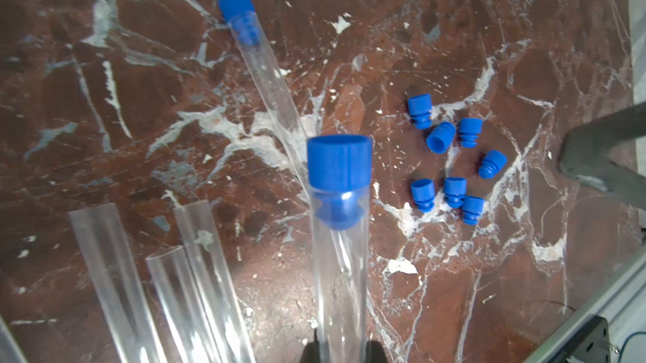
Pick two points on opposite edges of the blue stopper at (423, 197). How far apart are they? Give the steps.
Physical span: about 2.2 cm
Edge pixels: (420, 179), (427, 211)
Span in pixels = sqrt((427 - 420)^2 + (211 - 179)^2) = 33 px
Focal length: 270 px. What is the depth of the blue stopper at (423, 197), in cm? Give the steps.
Distance = focal length * physical span / span in pixels = 270 * 2.2 / 33 = 18.0 cm
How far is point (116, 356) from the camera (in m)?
0.129
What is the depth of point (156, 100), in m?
0.130
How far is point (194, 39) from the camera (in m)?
0.136
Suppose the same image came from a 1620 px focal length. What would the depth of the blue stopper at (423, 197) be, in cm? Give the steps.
Distance = focal length * physical span / span in pixels = 1620 * 2.2 / 33 = 108.0 cm
